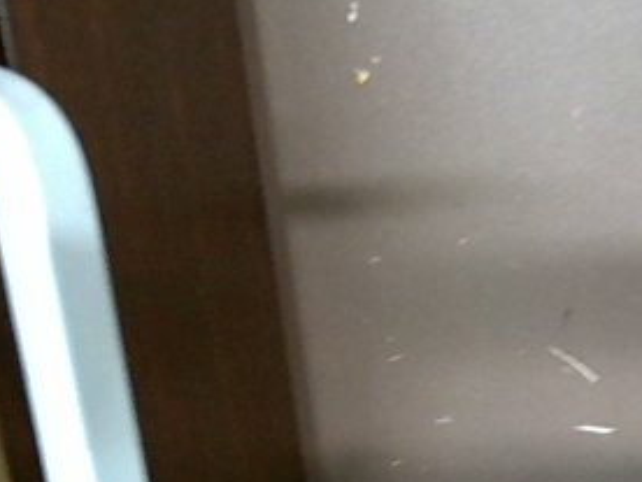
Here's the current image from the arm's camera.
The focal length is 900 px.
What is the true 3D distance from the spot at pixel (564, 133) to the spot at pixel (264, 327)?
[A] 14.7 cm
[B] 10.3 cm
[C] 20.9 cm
[B]
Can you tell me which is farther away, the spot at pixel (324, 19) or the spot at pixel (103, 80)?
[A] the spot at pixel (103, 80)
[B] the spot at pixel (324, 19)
[B]
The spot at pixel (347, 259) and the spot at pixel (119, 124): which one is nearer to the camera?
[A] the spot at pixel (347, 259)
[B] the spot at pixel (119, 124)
[B]
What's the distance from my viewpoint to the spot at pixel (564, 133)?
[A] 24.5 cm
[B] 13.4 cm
[A]
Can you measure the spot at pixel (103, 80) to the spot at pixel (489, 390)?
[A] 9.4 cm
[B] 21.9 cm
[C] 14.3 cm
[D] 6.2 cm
[C]
